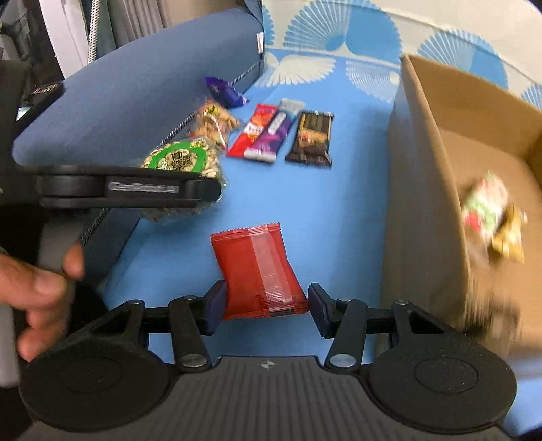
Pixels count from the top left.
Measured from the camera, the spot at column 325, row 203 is 27 cm away.
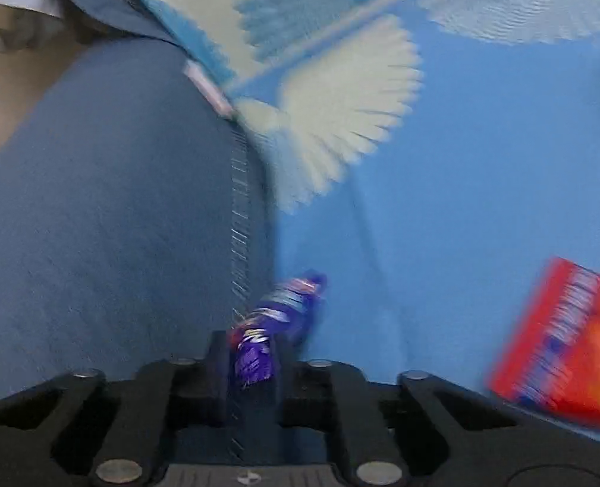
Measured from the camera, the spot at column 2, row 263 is 13 cm away.
